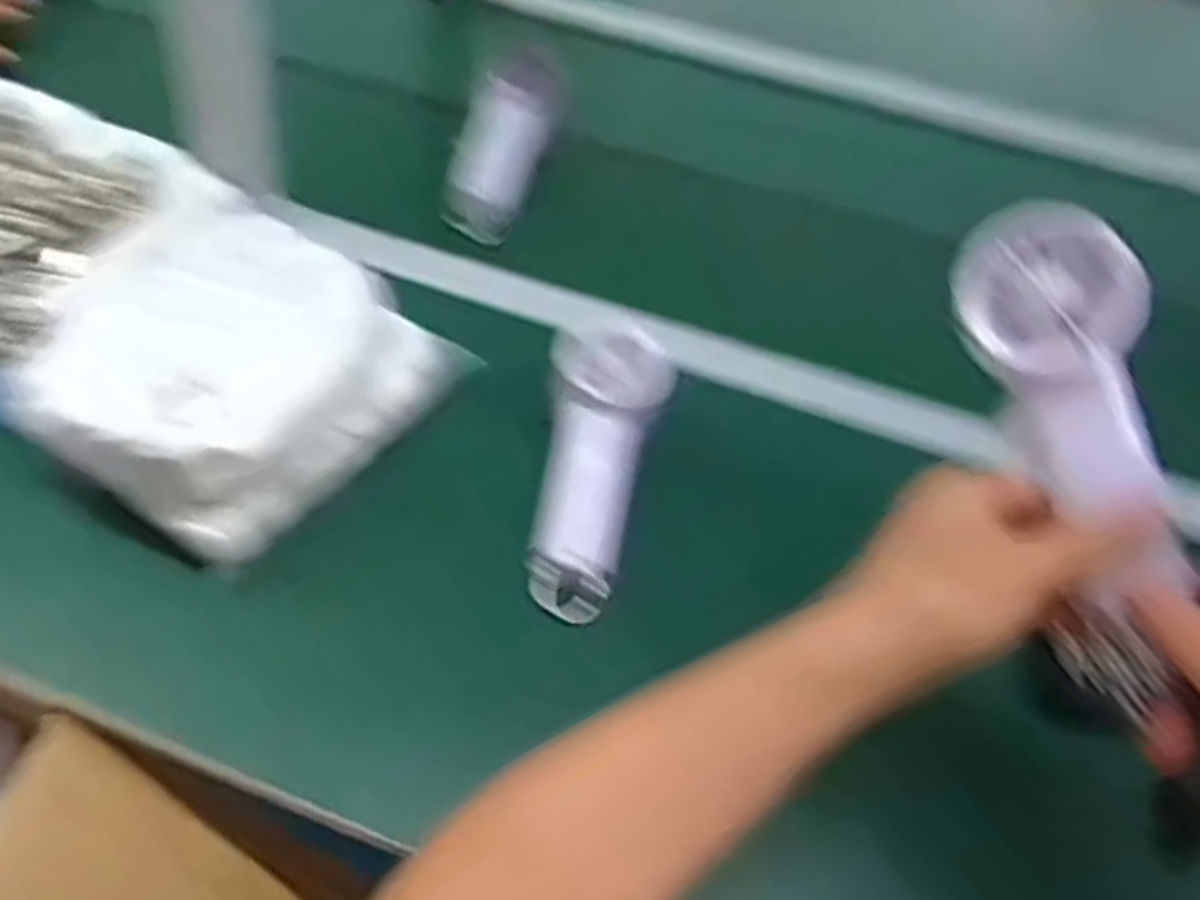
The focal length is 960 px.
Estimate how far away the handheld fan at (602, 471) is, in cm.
61.0
